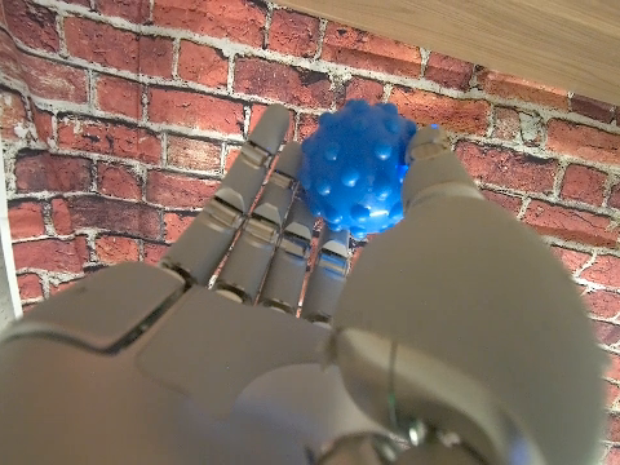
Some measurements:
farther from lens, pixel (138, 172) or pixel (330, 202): Pixel (138, 172)
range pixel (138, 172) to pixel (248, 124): 225 millimetres
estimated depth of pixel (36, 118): 430 millimetres
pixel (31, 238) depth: 449 millimetres
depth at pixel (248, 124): 536 millimetres
